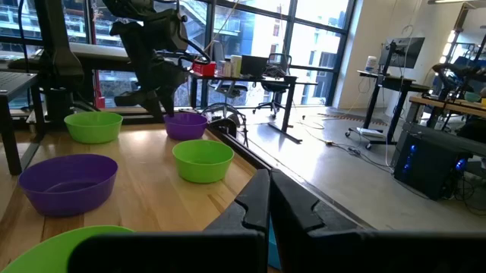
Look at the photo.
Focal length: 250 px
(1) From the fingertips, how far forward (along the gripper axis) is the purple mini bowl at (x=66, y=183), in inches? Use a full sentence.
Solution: The axial distance from the jaws to the purple mini bowl at (x=66, y=183) is 9.5 inches.
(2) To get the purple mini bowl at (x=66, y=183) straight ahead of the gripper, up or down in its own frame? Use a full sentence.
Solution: In gripper coordinates, the vertical direction toward the purple mini bowl at (x=66, y=183) is down.
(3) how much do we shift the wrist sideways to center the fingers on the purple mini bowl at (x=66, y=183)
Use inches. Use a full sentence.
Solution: Measured sideways from the fingers, the position of the purple mini bowl at (x=66, y=183) is 11.8 inches left.
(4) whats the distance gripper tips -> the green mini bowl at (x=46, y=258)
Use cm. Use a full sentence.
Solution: Measured at the fingertips, my distance to the green mini bowl at (x=46, y=258) is 25.1 centimeters.
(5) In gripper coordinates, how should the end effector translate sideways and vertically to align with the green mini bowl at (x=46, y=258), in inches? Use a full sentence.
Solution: The sideways and vertical offset from the gripper's axis to the green mini bowl at (x=46, y=258) is 7.8 inches left and 5.2 inches down.
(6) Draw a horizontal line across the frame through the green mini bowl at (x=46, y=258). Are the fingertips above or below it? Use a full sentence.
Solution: In the frame, the fingertips are above the green mini bowl at (x=46, y=258).
